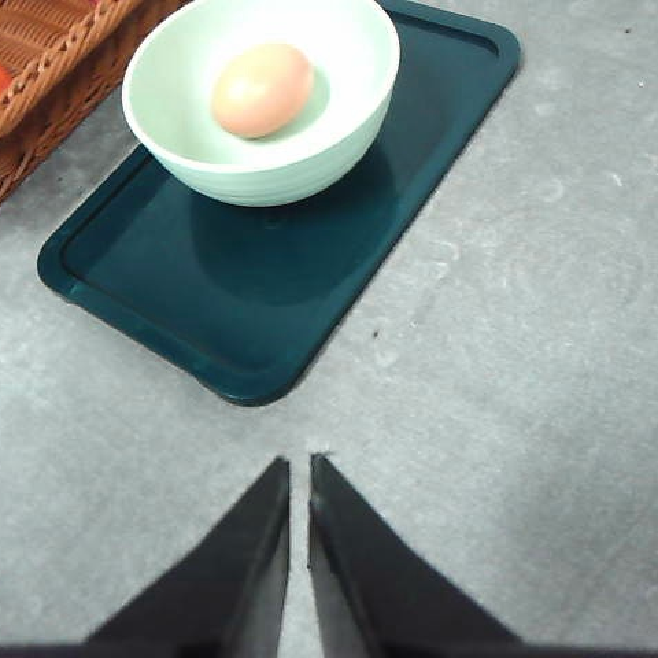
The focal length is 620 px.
- Camera-to-small pale pinkish-tan oval egg at 262,89 range (millimetres)? No need to be exact.
- 321 millimeters
- Not the length, the width: how wide is the small pale pinkish-tan oval egg at 262,89 (millimetres)? No need to be exact.
- 58 millimeters
